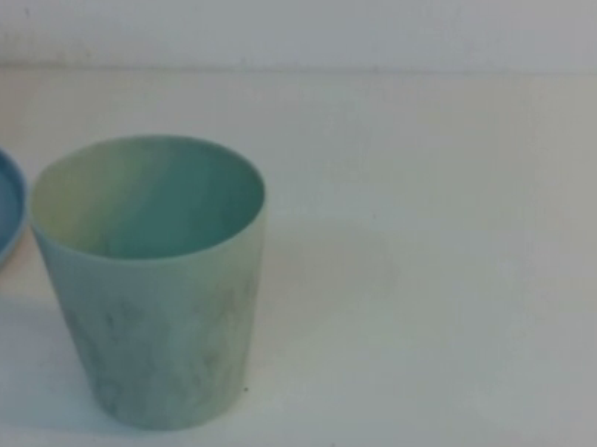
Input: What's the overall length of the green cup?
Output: about 10.5 cm
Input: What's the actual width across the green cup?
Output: about 6.8 cm
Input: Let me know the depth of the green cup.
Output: about 33.6 cm
